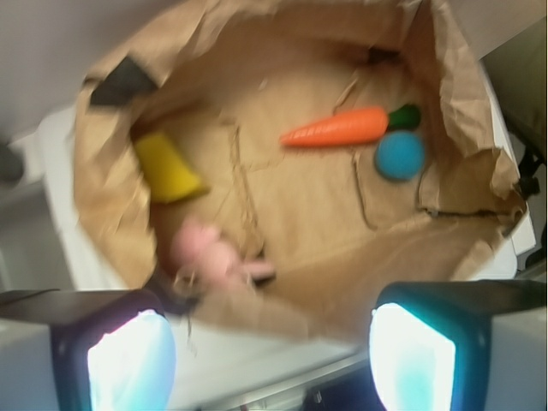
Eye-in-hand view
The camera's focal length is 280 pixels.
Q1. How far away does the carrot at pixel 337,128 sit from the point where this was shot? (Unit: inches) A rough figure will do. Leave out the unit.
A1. 10

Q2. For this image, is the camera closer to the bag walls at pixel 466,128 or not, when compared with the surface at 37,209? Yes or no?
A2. yes

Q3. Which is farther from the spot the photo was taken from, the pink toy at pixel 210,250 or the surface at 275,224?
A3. surface at 275,224

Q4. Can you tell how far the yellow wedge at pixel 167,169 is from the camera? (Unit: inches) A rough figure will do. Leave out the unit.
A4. 9

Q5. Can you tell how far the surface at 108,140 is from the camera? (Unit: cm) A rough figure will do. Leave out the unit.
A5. 14

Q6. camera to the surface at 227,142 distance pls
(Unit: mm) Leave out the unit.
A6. 256

